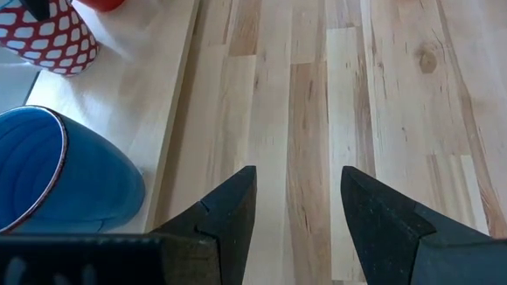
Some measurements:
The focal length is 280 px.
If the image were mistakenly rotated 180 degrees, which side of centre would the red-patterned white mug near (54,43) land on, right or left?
Right
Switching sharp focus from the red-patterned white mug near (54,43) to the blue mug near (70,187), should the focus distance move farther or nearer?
Nearer
